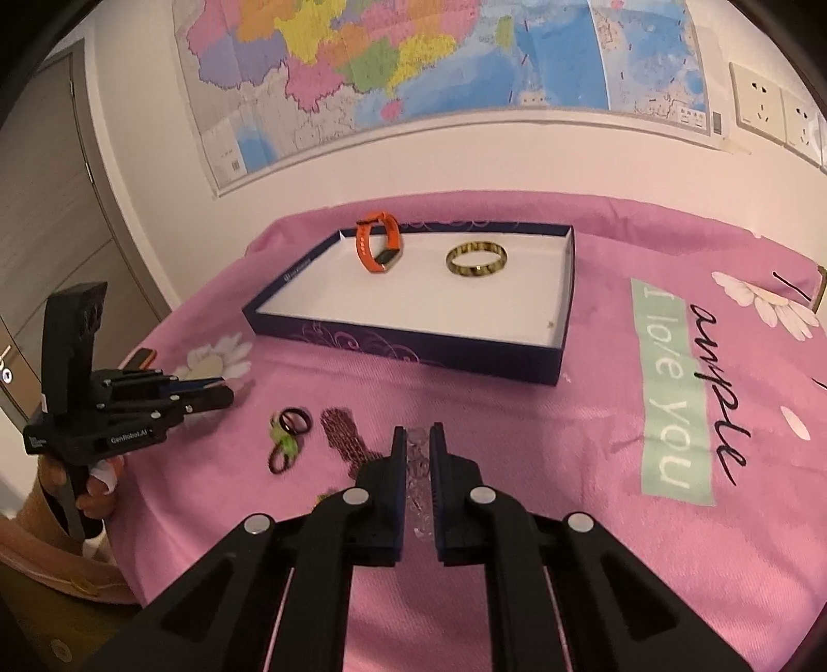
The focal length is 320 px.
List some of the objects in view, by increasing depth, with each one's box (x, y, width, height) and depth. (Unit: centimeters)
- brown braided cord: [320, 408, 63, 72]; 18.8 cm
- black hair tie: [278, 407, 35, 30]; 19.6 cm
- shallow white box: [244, 222, 331, 163]; 23.3 cm
- green patterned bangle: [446, 241, 62, 36]; 28.3 cm
- orange smartwatch: [356, 211, 46, 62]; 33.3 cm

